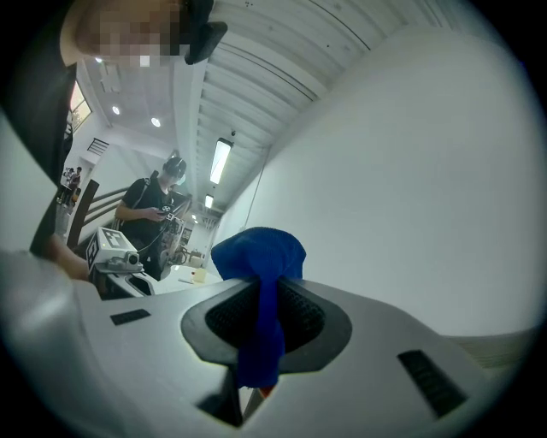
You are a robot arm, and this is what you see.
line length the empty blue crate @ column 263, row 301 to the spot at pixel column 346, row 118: Not in this picture.
the cloth depth value: 108 millimetres.
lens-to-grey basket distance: No grey basket in this image.
line length the spot at pixel column 179, row 275 to the spot at pixel column 248, row 183: 1717 millimetres.
viewer distance to the spot at pixel column 263, row 288: 100 millimetres.
